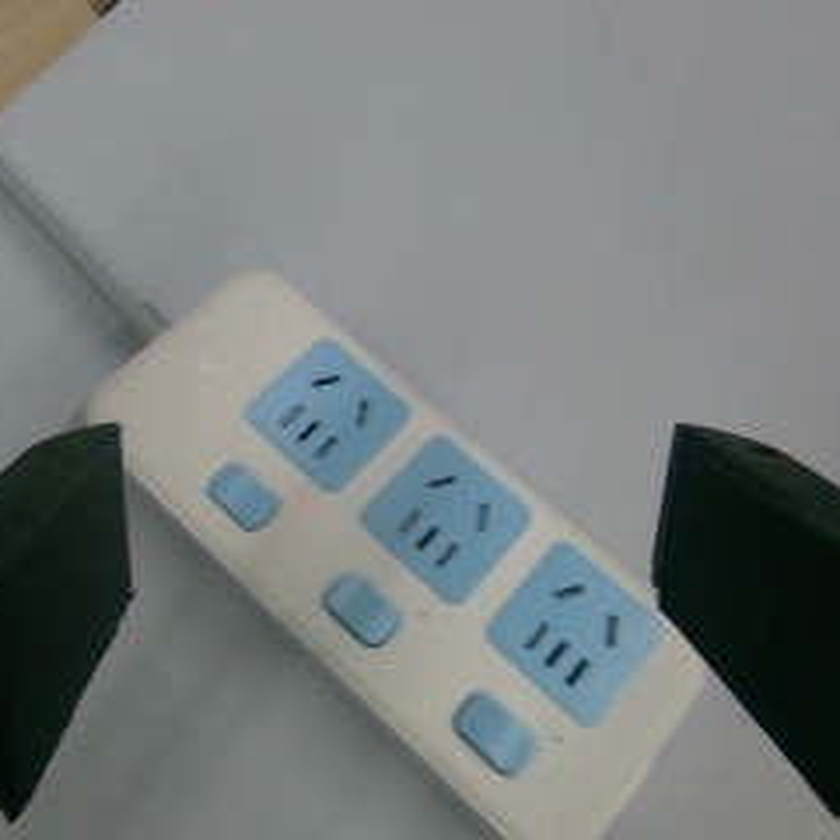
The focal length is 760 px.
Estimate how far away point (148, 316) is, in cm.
22.5
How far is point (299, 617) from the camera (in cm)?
18.6
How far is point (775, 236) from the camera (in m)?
0.275
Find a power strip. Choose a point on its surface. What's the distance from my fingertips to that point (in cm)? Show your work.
Where the fingertips would meet: pixel (394, 463), depth ≈ 11.2 cm
Power strip: pixel (502, 649), depth ≈ 18.5 cm
Forward = object depth − fingertip depth = 18.5 − 11.2 = 7.3 cm
Right of the fingertips ≈ 3.3 cm
Down from the fingertips ≈ 5.0 cm
Total distance = √(forward² + right² + down²) = √(7.3² + 3.3² + 5.0²) = 9.4 cm
